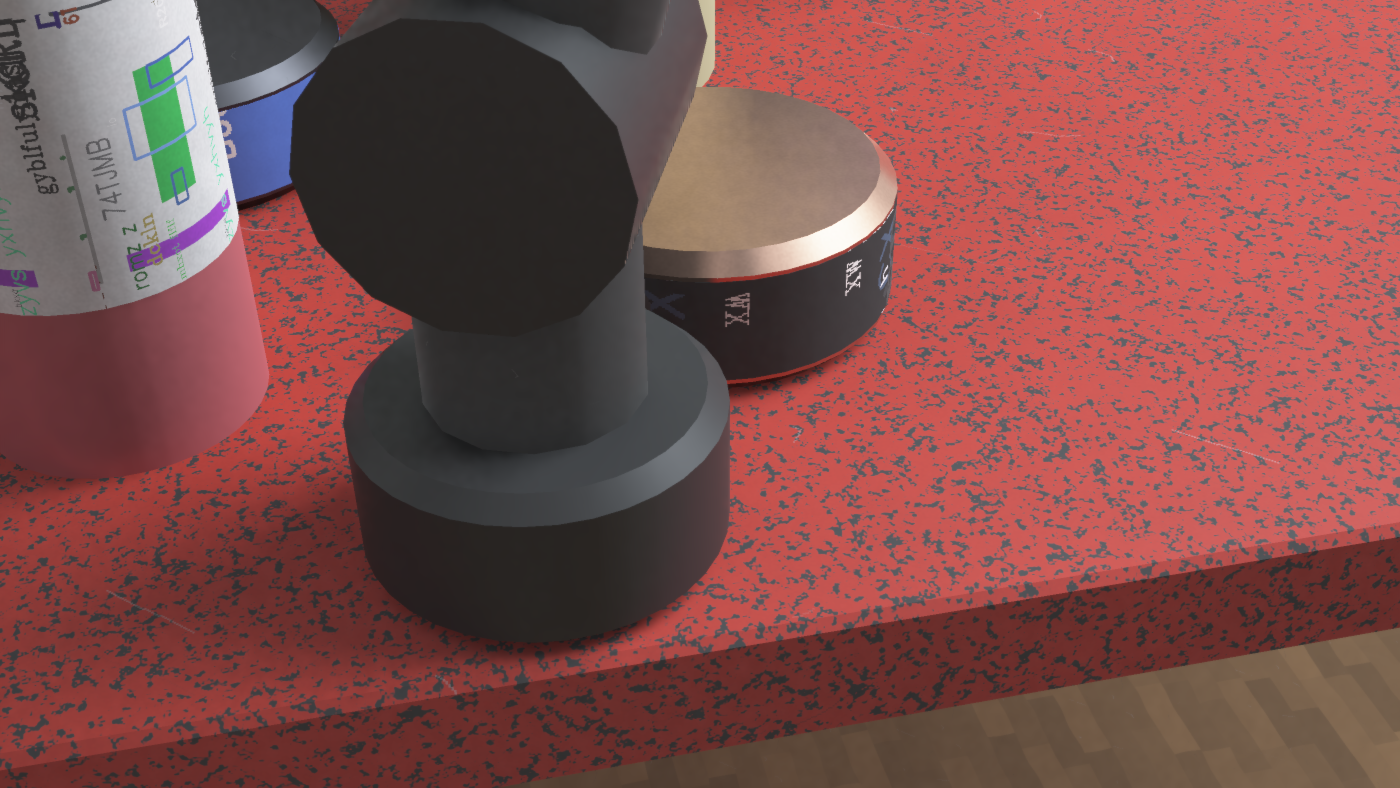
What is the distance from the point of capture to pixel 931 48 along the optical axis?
50.7 cm

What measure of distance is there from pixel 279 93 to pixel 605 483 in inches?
7.24

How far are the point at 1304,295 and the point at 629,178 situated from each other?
213 mm

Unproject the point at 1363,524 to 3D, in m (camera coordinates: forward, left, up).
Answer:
(0.328, -0.130, -0.026)

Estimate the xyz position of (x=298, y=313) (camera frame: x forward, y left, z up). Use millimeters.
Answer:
(392, 94, 19)

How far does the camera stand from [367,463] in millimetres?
294

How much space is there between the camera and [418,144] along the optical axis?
0.25 meters

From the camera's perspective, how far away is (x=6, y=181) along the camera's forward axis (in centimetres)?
30.2

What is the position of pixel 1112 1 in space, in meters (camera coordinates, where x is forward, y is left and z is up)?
(0.534, -0.131, 0.125)

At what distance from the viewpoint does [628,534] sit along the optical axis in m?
0.29

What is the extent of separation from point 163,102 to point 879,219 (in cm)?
14.8

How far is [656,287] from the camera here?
348 millimetres

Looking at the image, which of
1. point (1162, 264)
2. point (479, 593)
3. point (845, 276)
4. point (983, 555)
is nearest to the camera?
point (479, 593)

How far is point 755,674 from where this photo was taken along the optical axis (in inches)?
12.20

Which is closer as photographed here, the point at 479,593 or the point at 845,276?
the point at 479,593

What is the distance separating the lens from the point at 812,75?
0.49m

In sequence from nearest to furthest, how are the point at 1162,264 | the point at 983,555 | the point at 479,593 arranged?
the point at 479,593 < the point at 983,555 < the point at 1162,264

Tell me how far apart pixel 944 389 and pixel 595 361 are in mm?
107

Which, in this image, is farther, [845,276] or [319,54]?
[319,54]

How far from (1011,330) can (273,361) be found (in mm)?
167

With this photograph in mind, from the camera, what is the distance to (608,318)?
28.3 cm

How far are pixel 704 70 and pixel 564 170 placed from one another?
0.25 metres
